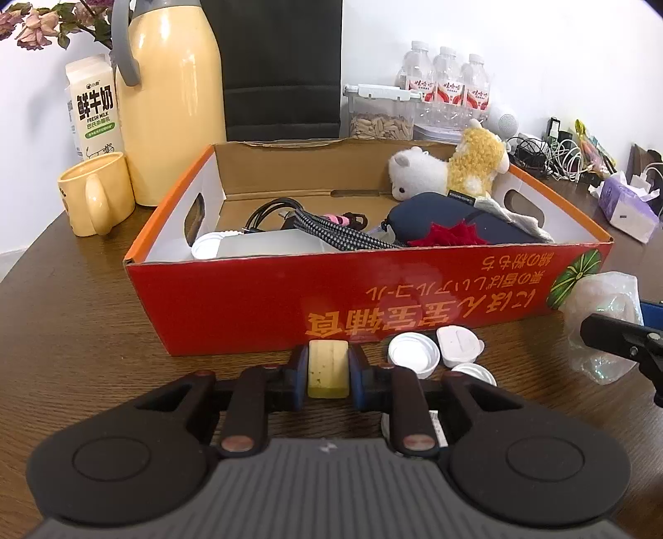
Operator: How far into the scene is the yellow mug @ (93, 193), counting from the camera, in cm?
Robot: Its depth is about 24.1 cm.
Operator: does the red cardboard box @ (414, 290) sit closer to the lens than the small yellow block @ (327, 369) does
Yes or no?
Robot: no
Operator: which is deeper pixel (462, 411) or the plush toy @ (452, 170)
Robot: The plush toy @ (452, 170) is the more distant one.
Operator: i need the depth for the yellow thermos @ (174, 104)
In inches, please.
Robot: It's 10.8 in away.
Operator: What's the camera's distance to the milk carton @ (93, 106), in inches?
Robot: Roughly 11.8 in from the viewpoint.
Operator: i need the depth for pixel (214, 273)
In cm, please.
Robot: Depth: 13.1 cm.
